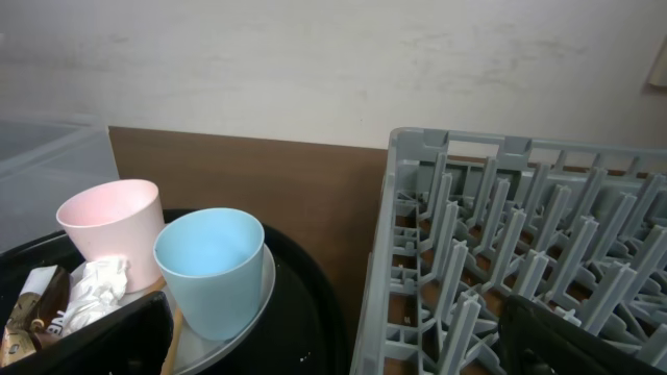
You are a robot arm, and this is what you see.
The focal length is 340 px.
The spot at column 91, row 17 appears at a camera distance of 61 centimetres.
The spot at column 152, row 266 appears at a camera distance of 30 centimetres.
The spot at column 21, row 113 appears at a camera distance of 74 centimetres.
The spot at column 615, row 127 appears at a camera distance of 54 centimetres.
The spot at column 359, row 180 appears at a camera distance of 52 centimetres.
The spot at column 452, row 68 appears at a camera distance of 54 centimetres.
